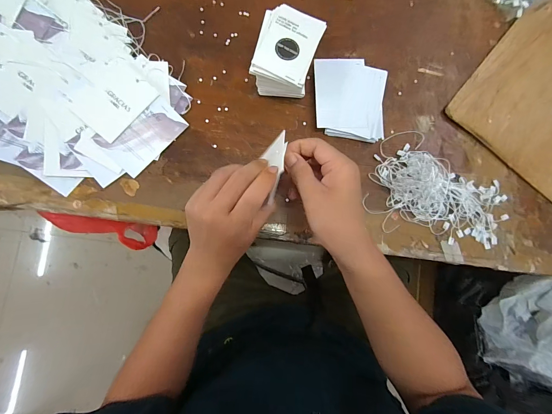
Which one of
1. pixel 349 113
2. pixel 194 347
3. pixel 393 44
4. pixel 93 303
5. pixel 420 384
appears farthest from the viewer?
pixel 93 303

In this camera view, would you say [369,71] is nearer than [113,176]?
No

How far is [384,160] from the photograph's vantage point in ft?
1.301

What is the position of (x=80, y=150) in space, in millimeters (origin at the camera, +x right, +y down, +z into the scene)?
(-246, -72, 348)

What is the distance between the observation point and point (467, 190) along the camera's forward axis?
40.1 centimetres

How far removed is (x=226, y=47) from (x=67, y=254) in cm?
100.8

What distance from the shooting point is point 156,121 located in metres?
0.366

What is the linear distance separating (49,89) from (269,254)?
0.865 m

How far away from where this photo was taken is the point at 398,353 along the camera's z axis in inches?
12.53

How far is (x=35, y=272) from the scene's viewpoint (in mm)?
992

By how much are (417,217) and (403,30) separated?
0.933ft

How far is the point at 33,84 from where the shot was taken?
1.076ft

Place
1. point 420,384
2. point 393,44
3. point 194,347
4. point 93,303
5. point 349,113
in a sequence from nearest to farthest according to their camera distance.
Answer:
point 420,384 < point 194,347 < point 349,113 < point 393,44 < point 93,303

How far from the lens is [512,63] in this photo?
1.428ft

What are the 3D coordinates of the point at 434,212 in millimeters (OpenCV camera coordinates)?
(214, 7, 395)

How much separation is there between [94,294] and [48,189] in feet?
2.732

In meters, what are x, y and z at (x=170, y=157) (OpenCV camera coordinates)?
(-0.141, -0.066, 0.374)

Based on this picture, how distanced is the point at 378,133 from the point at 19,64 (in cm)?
45.8

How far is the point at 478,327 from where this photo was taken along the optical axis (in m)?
0.774

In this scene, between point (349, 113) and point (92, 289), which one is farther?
point (92, 289)

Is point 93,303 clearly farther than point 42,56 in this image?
Yes

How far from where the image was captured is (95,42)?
0.353m

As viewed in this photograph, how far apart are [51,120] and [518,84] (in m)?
0.645
